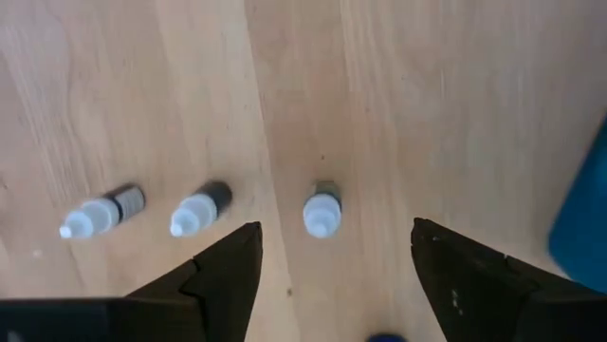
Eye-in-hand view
Is the point at (x=440, y=298) farther from the camera than the point at (x=290, y=284)? (Y/N)

N

Is the point at (x=100, y=193) farther from the camera than the point at (x=166, y=33)? (Y/N)

Y

Is the point at (x=197, y=225) farther from the camera than the point at (x=536, y=183)? (Y/N)

N

does the point at (x=511, y=213) exceed 0.3 m in distance from the camera
(Y/N)

N

In the actual world, the point at (x=511, y=213) is how far from the point at (x=197, y=225)? (in m) Just the number.

0.164

how far between the point at (x=536, y=183) and the point at (x=440, y=298)
(in m) Just the number.

0.117

